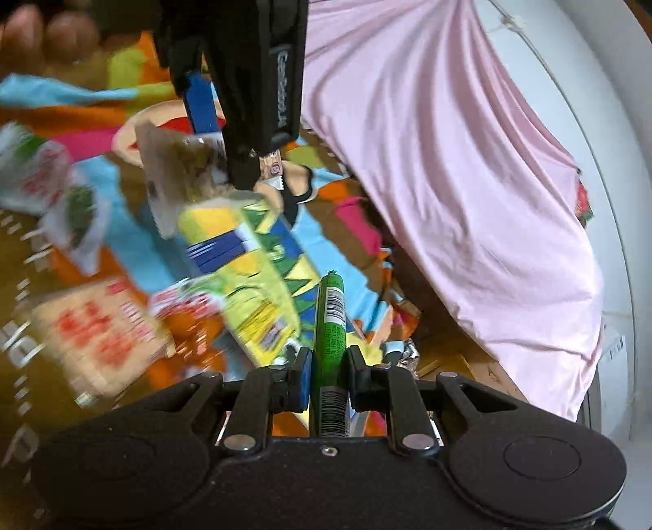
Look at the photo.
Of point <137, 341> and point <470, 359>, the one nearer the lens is point <137, 341>.
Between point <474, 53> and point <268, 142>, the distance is 106.0 cm.
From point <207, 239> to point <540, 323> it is 76.5 cm.
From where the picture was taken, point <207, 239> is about 36.0 cm away.
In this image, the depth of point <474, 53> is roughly 70.8 cm.
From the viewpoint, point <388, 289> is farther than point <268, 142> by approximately 56.8 cm.
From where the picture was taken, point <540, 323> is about 63.8 cm away.
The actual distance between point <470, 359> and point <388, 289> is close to 29.2 cm.
